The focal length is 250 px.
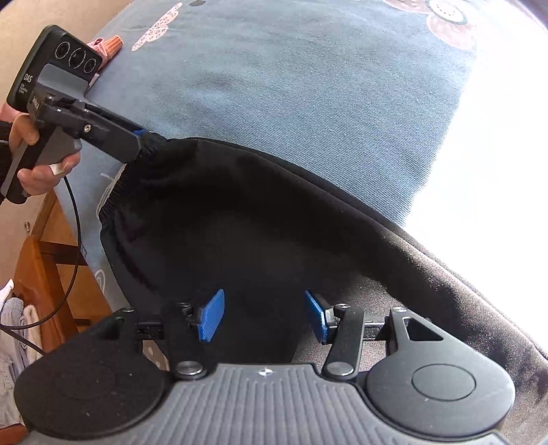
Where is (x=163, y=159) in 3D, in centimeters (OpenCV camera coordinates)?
(-9.3, -6.7, 20.4)

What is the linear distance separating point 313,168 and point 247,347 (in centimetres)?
15.6

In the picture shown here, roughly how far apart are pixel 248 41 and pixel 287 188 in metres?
0.209

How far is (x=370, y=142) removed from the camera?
190 millimetres

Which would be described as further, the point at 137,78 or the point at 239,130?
the point at 137,78

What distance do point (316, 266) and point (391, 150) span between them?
11.4 cm

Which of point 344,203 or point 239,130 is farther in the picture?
point 239,130

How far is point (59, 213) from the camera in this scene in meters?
1.006

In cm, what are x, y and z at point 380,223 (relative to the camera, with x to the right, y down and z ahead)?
(7.9, -0.9, 17.1)

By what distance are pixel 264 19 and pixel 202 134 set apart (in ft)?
0.610

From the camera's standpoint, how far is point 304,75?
214 mm

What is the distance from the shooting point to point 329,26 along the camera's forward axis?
214 millimetres

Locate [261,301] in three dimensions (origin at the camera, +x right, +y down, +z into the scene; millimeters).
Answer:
(-6, 51, 196)

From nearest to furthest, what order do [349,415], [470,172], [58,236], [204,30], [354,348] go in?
[349,415] → [354,348] → [470,172] → [204,30] → [58,236]

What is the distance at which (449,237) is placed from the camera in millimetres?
163

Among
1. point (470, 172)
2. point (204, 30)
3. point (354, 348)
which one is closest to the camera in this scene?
point (354, 348)

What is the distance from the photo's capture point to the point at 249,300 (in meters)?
0.199

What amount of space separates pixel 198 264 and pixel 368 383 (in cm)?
18.4

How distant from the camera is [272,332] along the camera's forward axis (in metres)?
0.191

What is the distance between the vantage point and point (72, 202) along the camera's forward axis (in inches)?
11.19

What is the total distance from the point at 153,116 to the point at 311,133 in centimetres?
19.5

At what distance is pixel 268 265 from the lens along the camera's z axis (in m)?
0.197

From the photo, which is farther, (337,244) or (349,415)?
(337,244)
